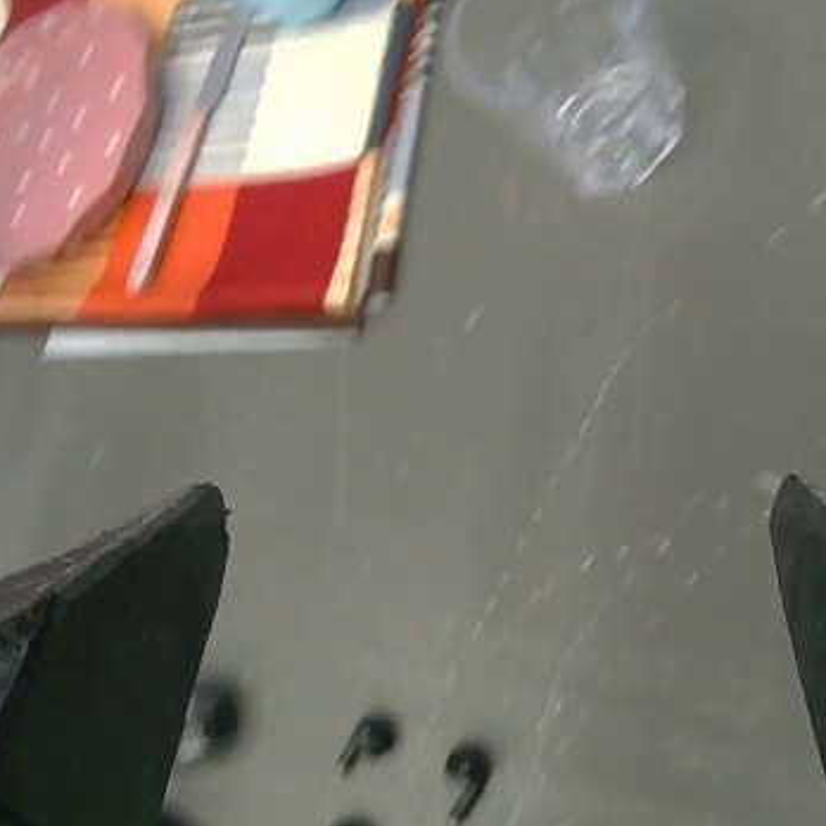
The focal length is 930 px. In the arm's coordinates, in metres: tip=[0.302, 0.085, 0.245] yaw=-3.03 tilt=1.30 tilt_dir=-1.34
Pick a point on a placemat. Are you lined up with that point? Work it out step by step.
Placemat: pixel (293, 214)
Spot straight below the gripper: (756, 659)
Offset right in the image ≈ -0.220 m
Offset up in the image ≈ 0.239 m
Image right, in the arm's axes = (cos(yaw), sin(yaw)) = (cos(-3.03), sin(-3.03)) = (-0.994, -0.111)
Image up, in the arm's axes = (-sin(yaw), cos(yaw)) = (0.111, -0.994)
Move = offset right × image right + offset up × image up = -0.220 × (-0.994, -0.111) + 0.239 × (0.111, -0.994) = (0.245, -0.213) m
New position = tip + move = (0.302, 0.085) + (0.245, -0.213) = (0.547, -0.128) m
Length of the move = √(0.245² + (-0.213)²) = 0.325 m
Lined up (within 0.02 m)? 0.325 ≥ 0.02, so no
